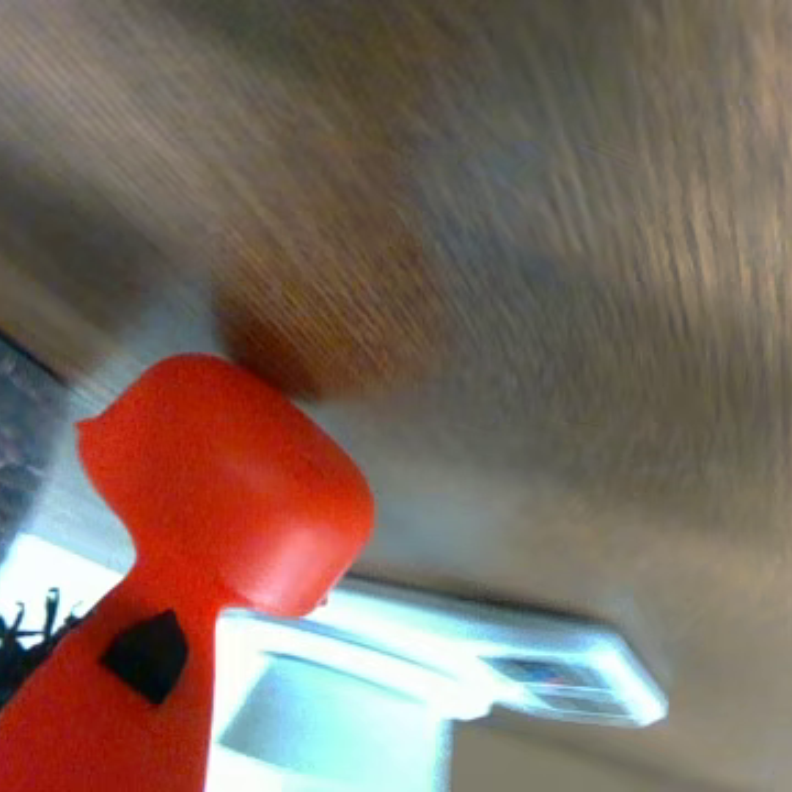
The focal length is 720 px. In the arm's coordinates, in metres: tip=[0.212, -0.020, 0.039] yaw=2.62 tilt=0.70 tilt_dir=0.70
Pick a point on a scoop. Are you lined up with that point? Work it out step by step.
Scoop: at (232, 485)
Spot straight below the gripper: (573, 347)
Error right in the image: about -0.055 m
Error up in the image: about -0.023 m
Image right, in the arm's axes = (cos(yaw), sin(yaw)) = (cos(2.62), sin(2.62)) = (-0.867, 0.498)
Image up, in the arm's axes = (-sin(yaw), cos(yaw)) = (-0.498, -0.867)
Move = error right * image right + error up * image up = -0.055 * (-0.867, 0.498) + (-0.023) * (-0.498, -0.867) = (0.059, -0.007) m
Goal = tip + move = (0.212, -0.020) + (0.059, -0.007) = (0.271, -0.027) m
Distance to move = sqrt(0.059^2 + (-0.007)^2) = 0.059 m
Lined up (within 0.02 m)? 0.059 >= 0.02, so no
